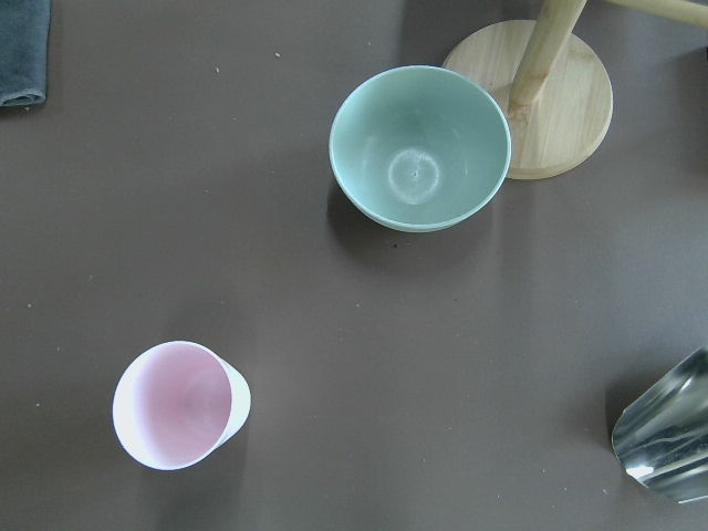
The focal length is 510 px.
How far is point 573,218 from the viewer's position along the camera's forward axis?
0.417 metres

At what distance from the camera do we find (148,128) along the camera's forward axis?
1.507 feet

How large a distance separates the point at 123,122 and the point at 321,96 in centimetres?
18.1

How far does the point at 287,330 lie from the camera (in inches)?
15.97

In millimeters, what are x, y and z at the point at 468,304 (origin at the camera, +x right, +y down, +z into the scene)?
(89, 32, 404)

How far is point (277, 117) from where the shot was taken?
45.5 centimetres

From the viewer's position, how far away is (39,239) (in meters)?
0.437

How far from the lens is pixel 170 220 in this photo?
1.427ft

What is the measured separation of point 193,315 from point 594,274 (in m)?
0.322

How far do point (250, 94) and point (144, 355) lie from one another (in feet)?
0.842

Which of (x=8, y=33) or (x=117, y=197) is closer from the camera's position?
(x=117, y=197)

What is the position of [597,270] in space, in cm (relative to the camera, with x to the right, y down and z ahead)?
(19.2, 0.5, 40.5)

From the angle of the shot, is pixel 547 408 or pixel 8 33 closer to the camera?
pixel 547 408

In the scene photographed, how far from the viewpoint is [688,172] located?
1.387ft

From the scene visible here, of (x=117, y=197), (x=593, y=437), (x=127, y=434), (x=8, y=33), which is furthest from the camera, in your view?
(x=8, y=33)

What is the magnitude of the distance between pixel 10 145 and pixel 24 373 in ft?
0.683

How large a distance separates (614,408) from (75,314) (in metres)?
0.427

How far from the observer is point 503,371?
0.389 metres

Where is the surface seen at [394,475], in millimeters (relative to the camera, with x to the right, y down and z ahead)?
(28, 155, 374)

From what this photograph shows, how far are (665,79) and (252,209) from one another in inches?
14.83

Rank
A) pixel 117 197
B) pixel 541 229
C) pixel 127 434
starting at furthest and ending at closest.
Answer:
pixel 117 197
pixel 541 229
pixel 127 434

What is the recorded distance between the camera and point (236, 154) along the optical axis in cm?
44.8

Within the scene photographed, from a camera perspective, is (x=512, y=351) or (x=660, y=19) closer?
(x=512, y=351)
